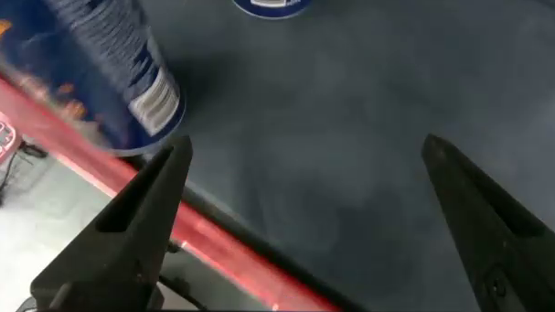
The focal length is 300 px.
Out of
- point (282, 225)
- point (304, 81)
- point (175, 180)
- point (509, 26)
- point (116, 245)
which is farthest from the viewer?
point (509, 26)

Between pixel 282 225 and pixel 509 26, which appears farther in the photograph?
pixel 509 26

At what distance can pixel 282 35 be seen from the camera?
0.731 feet

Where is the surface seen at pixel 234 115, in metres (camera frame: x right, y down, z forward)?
(-0.028, -0.026, 0.194)

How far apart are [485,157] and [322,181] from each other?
0.371ft

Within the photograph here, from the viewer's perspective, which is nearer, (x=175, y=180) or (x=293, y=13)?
(x=175, y=180)

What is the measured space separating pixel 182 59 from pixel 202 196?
0.325 feet

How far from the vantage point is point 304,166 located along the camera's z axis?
0.603ft

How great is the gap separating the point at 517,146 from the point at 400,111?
0.274 ft

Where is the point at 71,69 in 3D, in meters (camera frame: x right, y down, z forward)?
(-0.076, -0.032, 0.111)

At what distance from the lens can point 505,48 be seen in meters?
0.238

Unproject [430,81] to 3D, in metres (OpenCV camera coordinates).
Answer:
(0.112, -0.054, 0.218)

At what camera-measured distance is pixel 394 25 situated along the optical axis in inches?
9.27

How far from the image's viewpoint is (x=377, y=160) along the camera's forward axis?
0.190m

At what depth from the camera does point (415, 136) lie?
19.8 cm

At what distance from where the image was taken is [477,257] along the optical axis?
0.083 m

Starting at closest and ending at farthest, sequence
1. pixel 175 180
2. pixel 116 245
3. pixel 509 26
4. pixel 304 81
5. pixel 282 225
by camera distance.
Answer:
pixel 116 245 → pixel 175 180 → pixel 282 225 → pixel 304 81 → pixel 509 26

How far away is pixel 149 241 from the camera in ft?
0.275

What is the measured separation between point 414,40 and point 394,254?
0.164m

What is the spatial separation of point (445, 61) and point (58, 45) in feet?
0.787

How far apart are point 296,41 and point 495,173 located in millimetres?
162

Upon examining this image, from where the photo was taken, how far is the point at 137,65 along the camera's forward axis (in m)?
0.132

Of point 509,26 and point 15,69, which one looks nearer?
point 15,69
